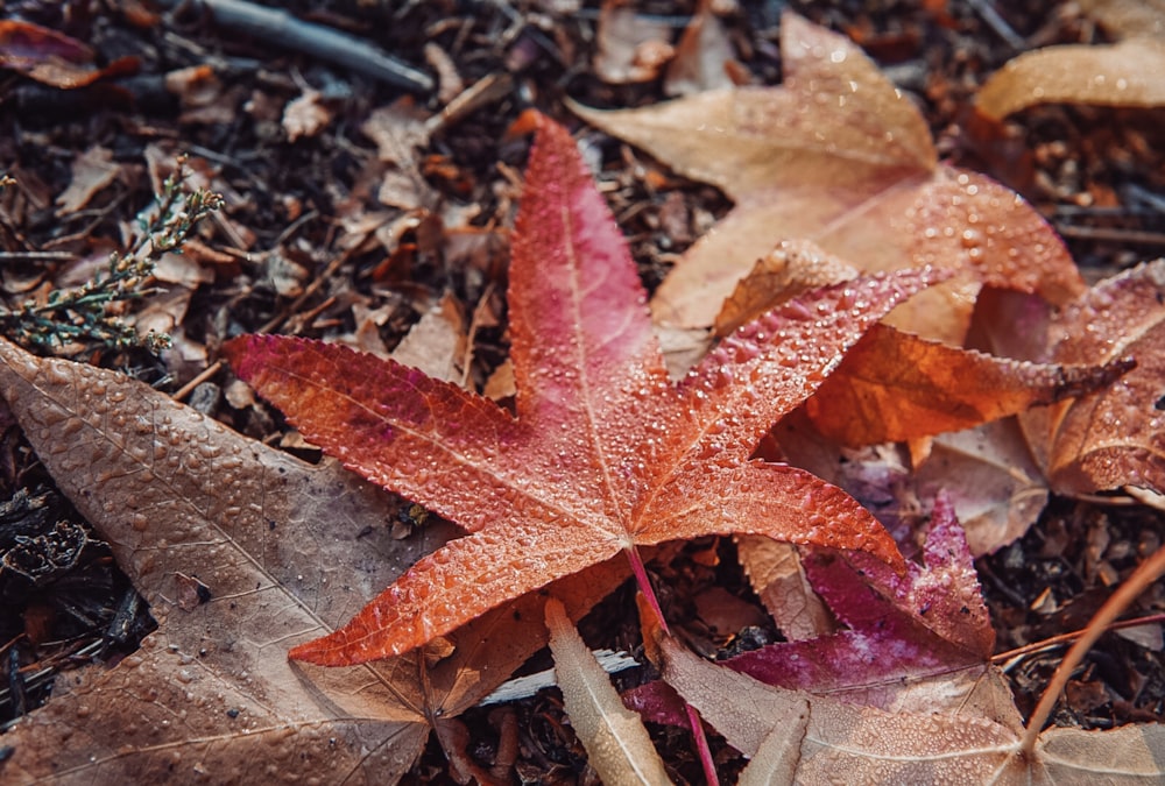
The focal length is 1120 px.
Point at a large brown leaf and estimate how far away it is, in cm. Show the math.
Location: (839, 189)
Endpoints: (577, 108), (1073, 266)
Apparent size = sqrt((1073 - 577)^2 + (266 - 108)^2) = 521 px
True size ≈ 10.0 cm
Depth = focal length * true size / apparent size = 1120 * 10.0 / 521 = 21.5 cm
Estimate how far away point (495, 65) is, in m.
0.24
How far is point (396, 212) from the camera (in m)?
0.22
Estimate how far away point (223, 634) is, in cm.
16.1
